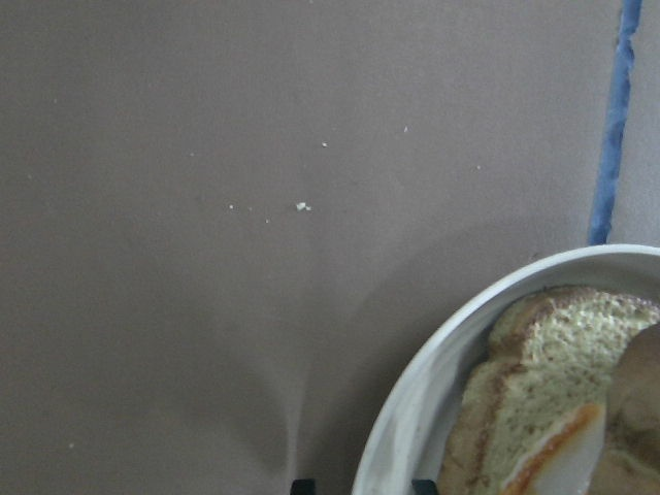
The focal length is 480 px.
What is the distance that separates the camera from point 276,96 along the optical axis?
0.172 meters

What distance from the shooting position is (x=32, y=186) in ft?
0.511

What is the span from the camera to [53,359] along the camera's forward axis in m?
0.156

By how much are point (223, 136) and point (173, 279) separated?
5.3 cm

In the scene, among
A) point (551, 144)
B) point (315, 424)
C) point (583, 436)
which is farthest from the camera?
point (551, 144)

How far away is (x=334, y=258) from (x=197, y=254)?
0.048 metres

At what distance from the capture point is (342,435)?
173 mm

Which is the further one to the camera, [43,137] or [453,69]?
[453,69]

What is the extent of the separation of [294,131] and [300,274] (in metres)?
0.052

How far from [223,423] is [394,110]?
0.422 feet

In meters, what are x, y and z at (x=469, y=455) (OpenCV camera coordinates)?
(0.044, 0.065, 0.152)

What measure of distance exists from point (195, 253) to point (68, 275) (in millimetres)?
41

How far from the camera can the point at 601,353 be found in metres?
0.159

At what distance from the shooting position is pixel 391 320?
0.178 m

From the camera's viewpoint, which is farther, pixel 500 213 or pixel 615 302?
pixel 500 213

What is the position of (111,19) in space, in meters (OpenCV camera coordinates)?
(-0.074, -0.078, 0.162)

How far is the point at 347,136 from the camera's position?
0.579ft

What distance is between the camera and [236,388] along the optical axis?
0.547ft

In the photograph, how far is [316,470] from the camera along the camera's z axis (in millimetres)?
171

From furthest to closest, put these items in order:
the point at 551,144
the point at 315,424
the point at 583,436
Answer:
the point at 551,144 > the point at 315,424 > the point at 583,436

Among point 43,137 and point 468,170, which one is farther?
point 468,170

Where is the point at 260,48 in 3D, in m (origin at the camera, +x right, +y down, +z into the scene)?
(-0.025, -0.072, 0.171)

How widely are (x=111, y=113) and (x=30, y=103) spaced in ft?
0.083
